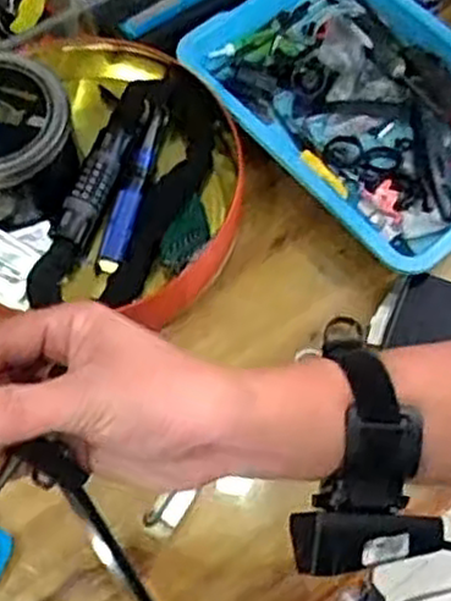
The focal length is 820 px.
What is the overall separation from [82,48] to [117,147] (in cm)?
11.4

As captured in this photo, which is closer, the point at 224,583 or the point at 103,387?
the point at 103,387

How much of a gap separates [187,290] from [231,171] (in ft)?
0.478

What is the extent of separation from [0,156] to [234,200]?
213mm

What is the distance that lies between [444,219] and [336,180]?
10.4 centimetres

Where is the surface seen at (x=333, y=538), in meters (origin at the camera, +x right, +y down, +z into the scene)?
(0.050, 0.109, 0.381)

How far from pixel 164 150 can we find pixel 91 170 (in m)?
0.080

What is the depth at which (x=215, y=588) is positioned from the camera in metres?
0.649

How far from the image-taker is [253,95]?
0.797 m

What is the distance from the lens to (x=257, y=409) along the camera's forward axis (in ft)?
1.208

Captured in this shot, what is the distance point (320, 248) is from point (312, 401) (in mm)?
390

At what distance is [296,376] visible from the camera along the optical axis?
0.383 metres

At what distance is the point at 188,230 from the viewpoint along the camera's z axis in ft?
2.378

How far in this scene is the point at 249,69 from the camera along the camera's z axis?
0.797 m

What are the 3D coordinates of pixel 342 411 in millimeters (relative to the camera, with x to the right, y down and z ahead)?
(54, 51, 381)

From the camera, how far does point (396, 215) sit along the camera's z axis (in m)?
0.742

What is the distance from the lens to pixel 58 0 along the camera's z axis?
814 millimetres

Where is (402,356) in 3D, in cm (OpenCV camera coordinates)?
(8.6, 2.7, 39.7)

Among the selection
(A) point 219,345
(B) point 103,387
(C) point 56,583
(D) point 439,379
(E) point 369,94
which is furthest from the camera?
(E) point 369,94

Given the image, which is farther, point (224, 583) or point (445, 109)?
point (445, 109)

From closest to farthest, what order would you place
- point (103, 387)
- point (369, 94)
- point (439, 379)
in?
point (103, 387), point (439, 379), point (369, 94)

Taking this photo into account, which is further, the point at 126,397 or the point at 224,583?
the point at 224,583

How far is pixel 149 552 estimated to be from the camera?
2.148 ft
